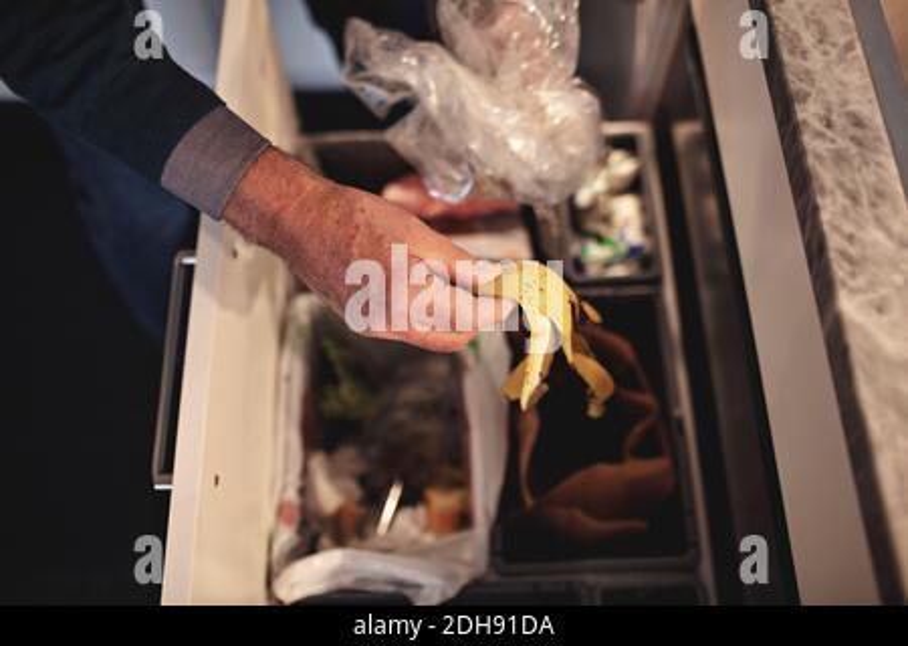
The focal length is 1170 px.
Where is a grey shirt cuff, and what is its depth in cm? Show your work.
Location: (212, 160)
Edge pixels: (182, 198), (243, 122)
Span in pixels = √((243 − 182)² + (198 − 122)²) = 97 px
Physical span ≈ 7.2 cm
Distance from the camera = focal length × physical span ÷ span in pixels = 1170 × 7.2 ÷ 97 = 86.8 cm
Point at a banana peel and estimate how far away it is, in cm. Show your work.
Location: (543, 328)
Edge pixels: (517, 263), (592, 416)
Span in pixels = √((592 − 517)² + (416 − 263)²) = 170 px
Physical span ≈ 12.3 cm
Distance from the camera = focal length × physical span ÷ span in pixels = 1170 × 12.3 ÷ 170 = 84.7 cm
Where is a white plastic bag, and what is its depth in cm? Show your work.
Location: (412, 558)
Edge pixels: (335, 590), (485, 336)
Span in pixels = √((485 − 335)² + (590 − 336)²) = 295 px
Physical span ≈ 27.2 cm
Distance from the camera = focal length × physical span ÷ span in pixels = 1170 × 27.2 ÷ 295 = 107.9 cm
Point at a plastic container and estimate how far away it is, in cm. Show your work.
Location: (640, 188)
Edge pixels: (578, 285), (650, 130)
Span in pixels = √((650 − 578)² + (285 − 130)²) = 171 px
Physical span ≈ 18.1 cm
Distance from the camera = focal length × physical span ÷ span in pixels = 1170 × 18.1 ÷ 171 = 123.8 cm
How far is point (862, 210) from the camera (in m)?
0.745
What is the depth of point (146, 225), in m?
1.053
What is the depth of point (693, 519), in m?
1.060
